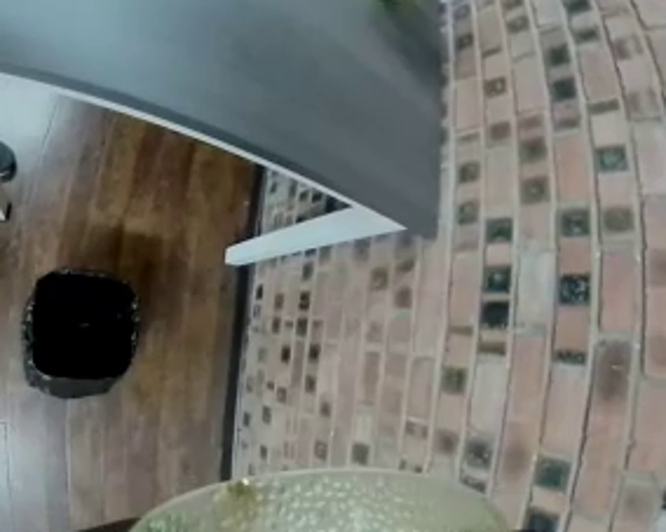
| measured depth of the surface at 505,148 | 587 mm |
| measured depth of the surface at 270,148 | 429 mm |
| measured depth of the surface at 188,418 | 1011 mm |
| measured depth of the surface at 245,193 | 1263 mm |
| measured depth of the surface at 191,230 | 1121 mm |
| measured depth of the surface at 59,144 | 898 mm |
